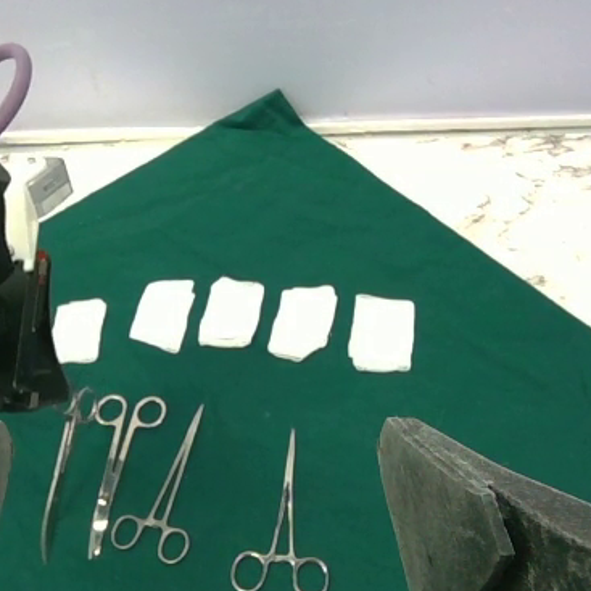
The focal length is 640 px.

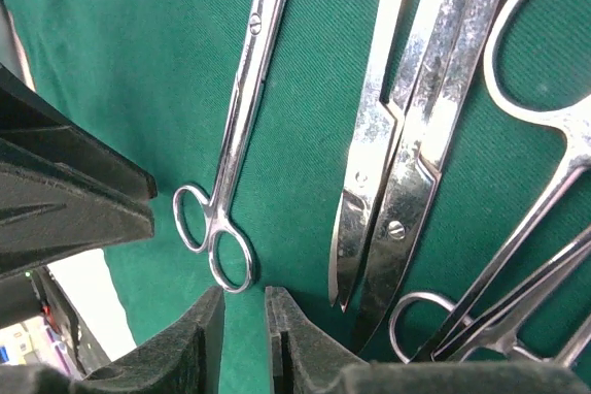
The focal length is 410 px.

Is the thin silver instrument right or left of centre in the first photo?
left
